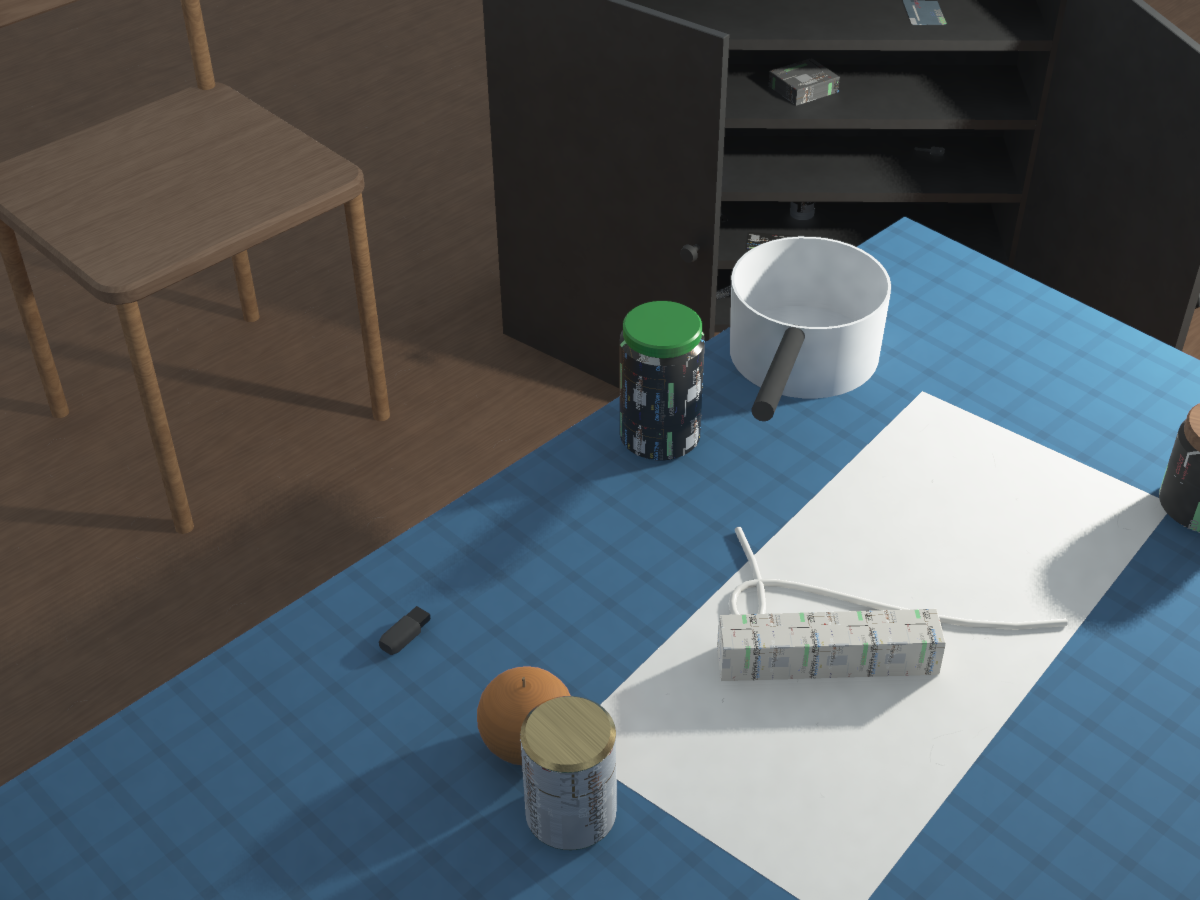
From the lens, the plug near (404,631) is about 4.6 ft away.
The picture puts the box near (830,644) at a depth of 4.4 ft.
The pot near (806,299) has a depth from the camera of 5.8 ft.
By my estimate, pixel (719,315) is 9.0 ft from the camera.
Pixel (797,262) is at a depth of 5.7 ft.
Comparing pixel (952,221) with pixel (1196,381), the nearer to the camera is pixel (1196,381).
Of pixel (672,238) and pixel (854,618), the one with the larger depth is pixel (672,238).
